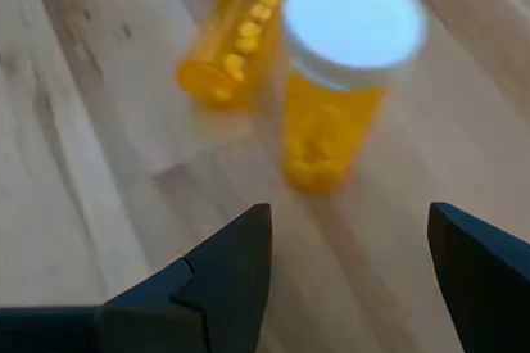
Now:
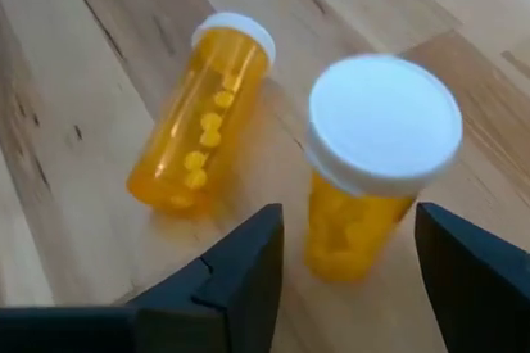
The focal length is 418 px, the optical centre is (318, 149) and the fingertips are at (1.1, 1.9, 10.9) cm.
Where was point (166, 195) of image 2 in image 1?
[209, 87]
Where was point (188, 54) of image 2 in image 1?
out of view
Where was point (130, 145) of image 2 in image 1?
[174, 46]
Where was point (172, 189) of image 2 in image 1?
[214, 82]
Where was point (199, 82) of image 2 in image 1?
out of view
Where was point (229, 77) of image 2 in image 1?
out of view
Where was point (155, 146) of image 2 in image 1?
[201, 44]
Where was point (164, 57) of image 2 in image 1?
out of view
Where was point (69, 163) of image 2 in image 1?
[120, 56]
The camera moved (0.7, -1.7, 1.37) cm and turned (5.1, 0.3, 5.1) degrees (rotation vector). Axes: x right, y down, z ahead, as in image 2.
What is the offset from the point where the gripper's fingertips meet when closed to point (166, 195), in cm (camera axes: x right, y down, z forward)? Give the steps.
Same point in image 1: (209, 87)
Lens distortion: small
Without the rotation = (209, 87) rotated by (-5.1, -0.3, -5.1) degrees = (204, 134)
Shift in y = 134 - 195 = -61 px
Pixels from centre = 134 - 149 = -15 px
Depth = (focal length * move down - pixels from centre * move ahead) / shift = (418 * (-1.7) - (-15) * 1.37) / (-61) = (-710.6 - (-20.55)) / (-61) = -690.05 / (-61) = 11.3 cm
Right of the camera = (x - centre x) * depth / focal length = (166 - 318) * 11.3 / 418 = -4.1 cm
Down from the camera = (y - centre y) * depth / focal length = (195 - 149) * 11.3 / 418 = 1.2 cm
Offset = (right, down, depth) - fingertips = (-4.1, 1.2, 11.3) - (1.1, 1.9, 10.9) = (-5.2, -0.7, 0.4) cm
Would closing now pinch that exact spot? no
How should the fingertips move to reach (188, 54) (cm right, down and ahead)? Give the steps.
Same point in image 1: out of view, so can't triangulate
Depth by eye ≈ 15.9 cm
Right of the camera = (x - centre x) * depth / focal length = (188 - 318) * 15.9 / 418 = -4.9 cm
Down from the camera = (y - centre y) * depth / focal length = (54 - 149) * 15.9 / 418 = -3.6 cm
Offset = (right, down, depth) - fingertips = (-4.9, -3.6, 15.9) - (1.1, 1.9, 10.9) = (-6.0, -5.5, 5.0) cm
Would closing now pinch that exact spot? no
